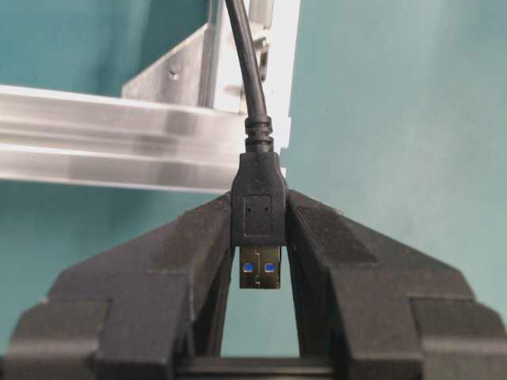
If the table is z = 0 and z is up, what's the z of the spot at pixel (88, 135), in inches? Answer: About 1.1 in.
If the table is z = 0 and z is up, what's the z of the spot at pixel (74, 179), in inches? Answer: About 1.1 in.
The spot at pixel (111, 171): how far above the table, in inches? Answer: About 1.1 in.
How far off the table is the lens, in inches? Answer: About 7.9 in.
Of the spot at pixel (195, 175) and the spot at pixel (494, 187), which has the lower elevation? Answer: The spot at pixel (494, 187).
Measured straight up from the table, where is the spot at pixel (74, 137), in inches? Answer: About 1.1 in.
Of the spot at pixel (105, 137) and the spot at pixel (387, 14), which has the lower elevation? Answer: The spot at pixel (387, 14).
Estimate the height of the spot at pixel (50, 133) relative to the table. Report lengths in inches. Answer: About 1.1 in.
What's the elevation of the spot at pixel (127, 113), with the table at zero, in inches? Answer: About 1.1 in.
